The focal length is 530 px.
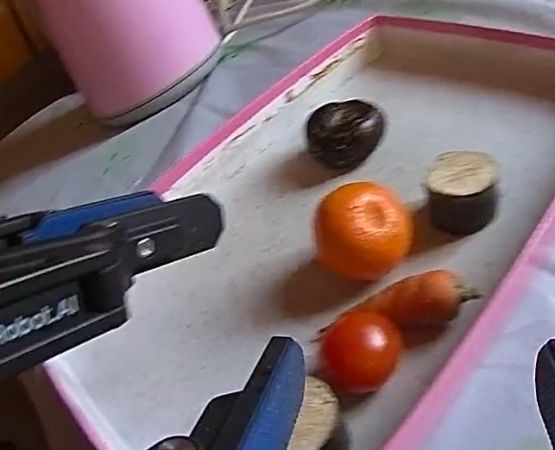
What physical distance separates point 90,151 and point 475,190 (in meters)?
0.363

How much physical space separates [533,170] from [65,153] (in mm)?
418

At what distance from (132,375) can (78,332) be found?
141mm

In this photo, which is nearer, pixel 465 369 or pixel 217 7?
pixel 465 369

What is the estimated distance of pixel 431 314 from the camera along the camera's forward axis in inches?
7.25

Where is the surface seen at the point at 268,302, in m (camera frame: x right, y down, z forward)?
(-0.004, 0.034, 0.236)

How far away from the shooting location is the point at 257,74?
0.422 metres

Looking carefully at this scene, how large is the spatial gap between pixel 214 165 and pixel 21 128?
0.419 m

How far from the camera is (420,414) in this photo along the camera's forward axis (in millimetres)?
145

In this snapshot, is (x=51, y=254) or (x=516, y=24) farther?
(x=516, y=24)

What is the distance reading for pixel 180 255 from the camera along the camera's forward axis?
16.4 centimetres

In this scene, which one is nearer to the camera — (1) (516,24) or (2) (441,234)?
(2) (441,234)

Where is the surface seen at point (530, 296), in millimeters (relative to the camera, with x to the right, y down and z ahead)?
(97, 29, 188)

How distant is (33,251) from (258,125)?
218mm

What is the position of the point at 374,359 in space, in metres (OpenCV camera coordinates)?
(0.031, 0.046, 0.173)

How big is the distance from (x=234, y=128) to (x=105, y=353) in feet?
0.473

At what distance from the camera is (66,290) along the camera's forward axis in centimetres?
10.4

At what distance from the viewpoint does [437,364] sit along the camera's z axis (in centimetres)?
18.4

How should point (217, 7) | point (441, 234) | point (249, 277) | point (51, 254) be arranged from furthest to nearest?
point (217, 7), point (249, 277), point (441, 234), point (51, 254)

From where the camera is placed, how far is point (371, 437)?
0.568 feet

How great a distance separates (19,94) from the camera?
2.807 ft

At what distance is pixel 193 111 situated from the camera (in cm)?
41.7

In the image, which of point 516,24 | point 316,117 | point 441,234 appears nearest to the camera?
point 441,234
